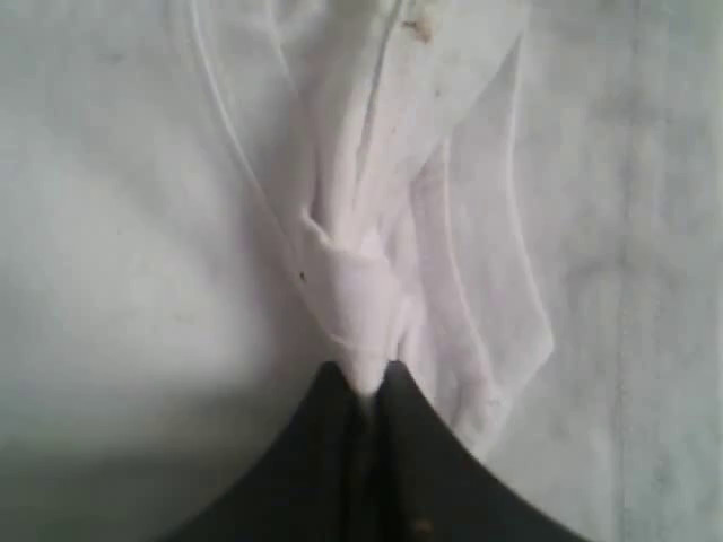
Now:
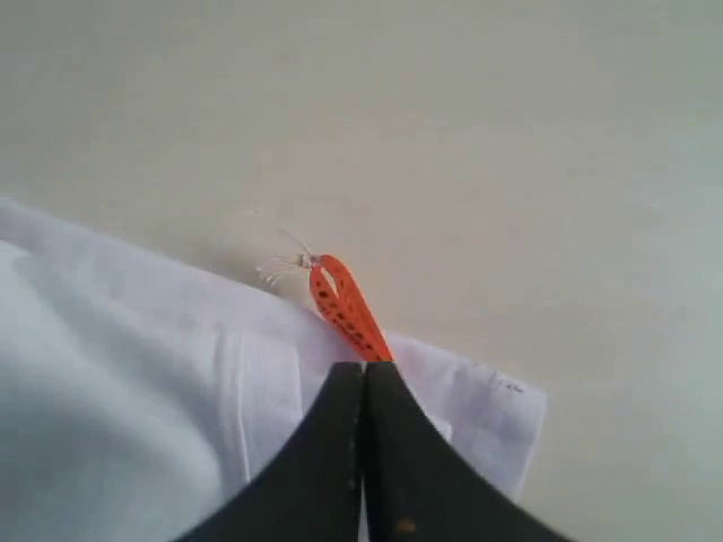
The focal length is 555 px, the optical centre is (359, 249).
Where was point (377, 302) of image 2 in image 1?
out of view
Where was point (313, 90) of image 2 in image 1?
out of view
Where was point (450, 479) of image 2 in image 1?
on the gripper
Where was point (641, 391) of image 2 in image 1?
out of view
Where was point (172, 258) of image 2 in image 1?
out of view
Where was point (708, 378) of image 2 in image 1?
out of view
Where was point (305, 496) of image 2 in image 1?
on the gripper
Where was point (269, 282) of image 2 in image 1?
out of view
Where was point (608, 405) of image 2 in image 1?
out of view
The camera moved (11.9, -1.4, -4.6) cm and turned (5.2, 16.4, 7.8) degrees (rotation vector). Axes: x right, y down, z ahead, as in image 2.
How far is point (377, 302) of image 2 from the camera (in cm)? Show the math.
Same point in image 1: out of view, so can't triangulate
Estimated depth ≈ 20.8 cm
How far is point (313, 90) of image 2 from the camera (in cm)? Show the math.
Same point in image 1: out of view, so can't triangulate
Estimated depth ≈ 22.4 cm
